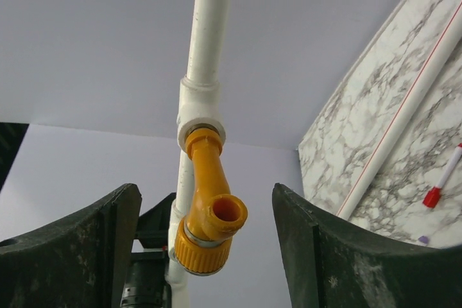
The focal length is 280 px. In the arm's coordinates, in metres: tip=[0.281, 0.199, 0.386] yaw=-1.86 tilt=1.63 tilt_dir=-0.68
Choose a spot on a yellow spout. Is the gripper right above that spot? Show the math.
Yellow spout: pixel (216, 217)
Where the gripper would land: (210, 191)
Gap right in the image ≈ -0.002 m
Gap up in the image ≈ -0.017 m
Image right, in the arm's axes = (cos(yaw), sin(yaw)) = (cos(-1.86), sin(-1.86)) = (-0.285, -0.958)
Image up, in the arm's axes = (-sin(yaw), cos(yaw)) = (0.958, -0.285)
Move = gap right · image right + gap up · image up = -0.002 · (-0.285, -0.958) + (-0.017) · (0.958, -0.285) = (-0.016, 0.007) m
New position = tip + move = (0.281, 0.199) + (-0.016, 0.007) = (0.265, 0.206) m
Length of the move = √((-0.016)² + 0.007²) = 0.017 m
Lined up (within 0.02 m)? 0.017 < 0.02, so yes
